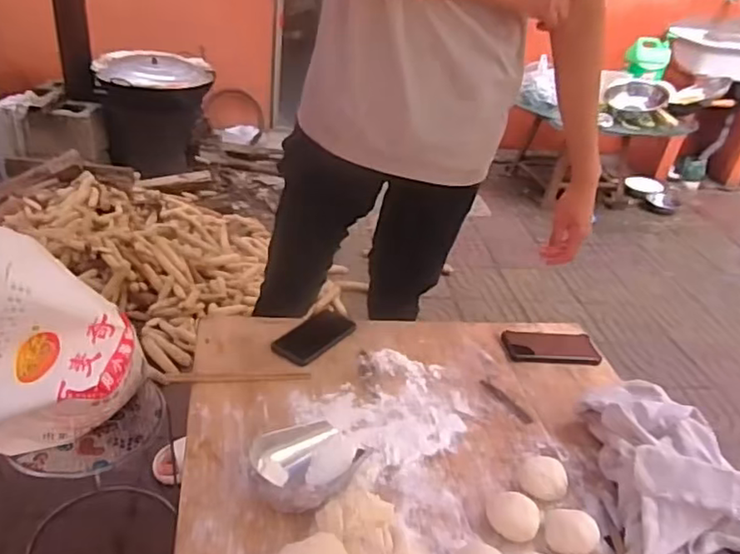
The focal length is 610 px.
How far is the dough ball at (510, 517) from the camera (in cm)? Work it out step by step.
Edge pixels: (485, 517), (541, 517)
Real size across the view ≈ 7.2 cm
Apparent size = 541 − 485 = 56 px
Depth = focal length × real size ÷ apparent size = 610 × 7.2 ÷ 56 = 78.4 cm
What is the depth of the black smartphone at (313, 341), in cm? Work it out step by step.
Edge pixels: (283, 359), (345, 314)
Real size across the view ≈ 13.7 cm
Apparent size = √((345 − 283)² + (359 − 314)²) = 77 px
Depth = focal length × real size ÷ apparent size = 610 × 13.7 ÷ 77 = 108.5 cm
